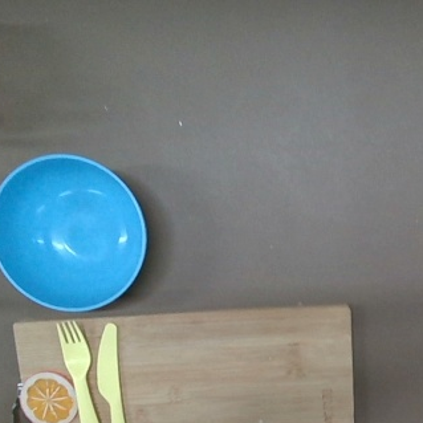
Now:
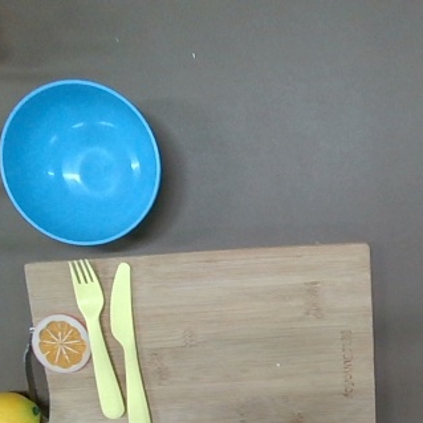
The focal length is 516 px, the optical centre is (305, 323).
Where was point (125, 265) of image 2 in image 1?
[112, 325]
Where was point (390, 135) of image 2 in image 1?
[372, 202]
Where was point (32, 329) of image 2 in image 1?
[20, 385]
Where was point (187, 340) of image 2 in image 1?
[172, 397]
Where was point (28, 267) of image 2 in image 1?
[17, 326]
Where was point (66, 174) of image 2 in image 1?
[54, 241]
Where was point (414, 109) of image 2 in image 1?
[395, 177]
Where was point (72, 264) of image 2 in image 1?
[60, 324]
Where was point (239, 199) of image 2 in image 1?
[224, 262]
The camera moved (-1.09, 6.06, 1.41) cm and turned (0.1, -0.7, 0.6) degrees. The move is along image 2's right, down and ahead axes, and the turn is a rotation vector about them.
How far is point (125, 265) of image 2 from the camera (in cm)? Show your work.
In image 1: (112, 325)
Lens distortion: small
Corrected for the turn = (112, 325) rotated by (-0.1, 0.7, -0.6) degrees = (119, 328)
Shift in y = 328 − 265 = 63 px
Pixels from centre = 328 − 323 = 5 px
Depth = (focal length × move down − pixels from centre × move ahead) / shift = (516 × 6.06 − 5 × 1.41) / 63 = (3126.96 − 7.05) / 63 = 3119.91 / 63 = 49.5 cm
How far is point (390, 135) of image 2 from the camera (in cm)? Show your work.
In image 1: (372, 202)
Lens distortion: small
Corrected for the turn = (372, 202) rotated by (-0.1, 0.7, -0.6) degrees = (377, 202)
Shift in y = 202 − 135 = 67 px
Pixels from centre = 202 − 323 = -121 px
Depth = (focal length × move down − pixels from centre × move ahead) / shift = (516 × 6.06 − (-121) × 1.41) / 67 = (3126.96 − (-170.61)) / 67 = 3297.57 / 67 = 49.2 cm
